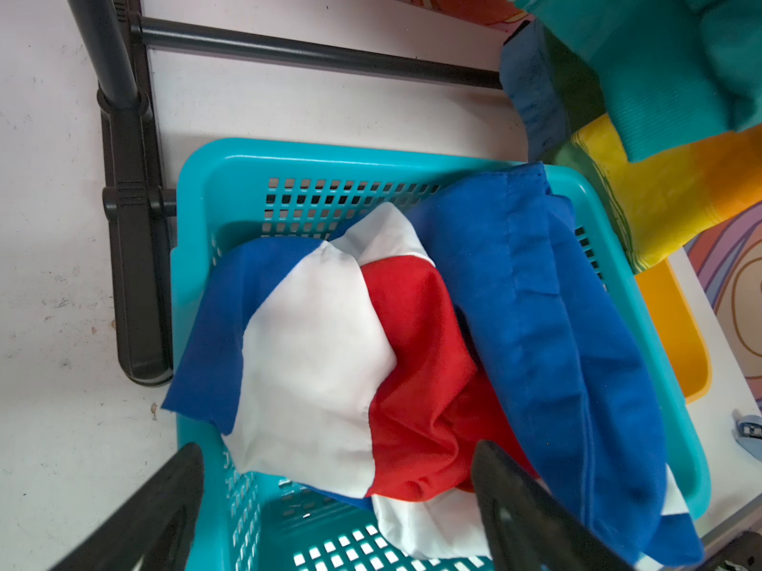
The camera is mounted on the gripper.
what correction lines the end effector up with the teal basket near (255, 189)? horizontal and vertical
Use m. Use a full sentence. The gripper is lined up with the teal basket once it moves 0.053 metres to the left and 0.045 metres up.
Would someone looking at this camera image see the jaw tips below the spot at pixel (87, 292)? Yes.
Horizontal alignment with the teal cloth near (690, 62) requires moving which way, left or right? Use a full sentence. Measured against the claw, the teal cloth lies right.
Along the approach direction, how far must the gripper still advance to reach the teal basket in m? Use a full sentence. Moving straight along its axis, the tool tip reaches the level of the teal basket after 0.144 metres.
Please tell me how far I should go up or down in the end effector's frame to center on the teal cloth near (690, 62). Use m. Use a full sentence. The up/down move of the end effector in its own frame that lines it up with the teal cloth near (690, 62) is 0.108 metres up.
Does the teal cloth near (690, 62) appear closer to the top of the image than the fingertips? Yes.
